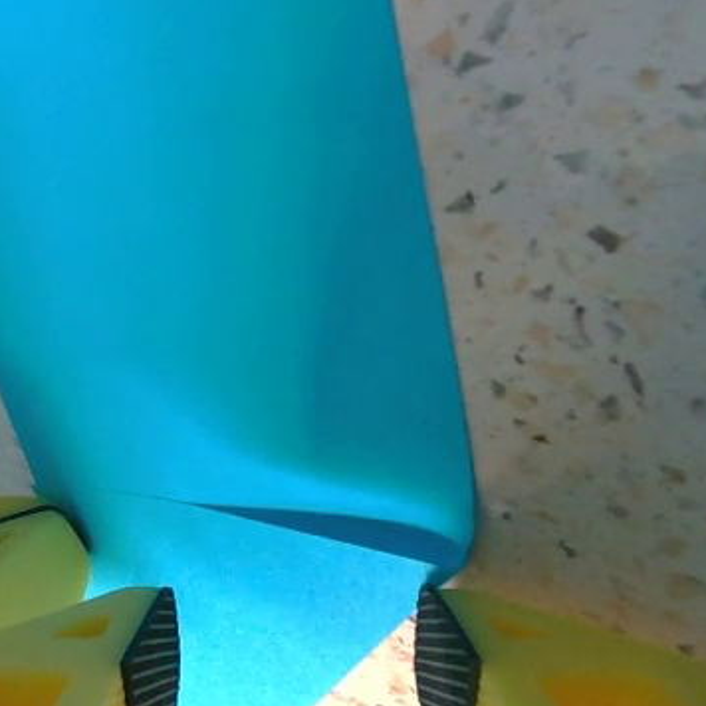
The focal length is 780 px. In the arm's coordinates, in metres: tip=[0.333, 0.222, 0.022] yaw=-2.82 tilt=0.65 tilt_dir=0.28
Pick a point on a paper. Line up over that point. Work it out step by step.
Paper: at (185, 211)
Going straight down, the gripper lands at: (361, 561)
Gap right in the image ≈ -0.027 m
Gap up in the image ≈ 0.044 m
Image right, in the arm's axes = (cos(yaw), sin(yaw)) = (cos(-2.82), sin(-2.82)) = (-0.949, -0.316)
Image up, in the arm's axes = (-sin(yaw), cos(yaw)) = (0.316, -0.949)
Move = gap right · image right + gap up · image up = -0.027 · (-0.949, -0.316) + 0.044 · (0.316, -0.949) = (0.040, -0.033) m
Goal = tip + move = (0.333, 0.222) + (0.040, -0.033) = (0.373, 0.189) m
Length of the move = √(0.040² + (-0.033)²) = 0.052 m
Lined up before the move (within 0.02 m)? 0.052 ≥ 0.02, so no
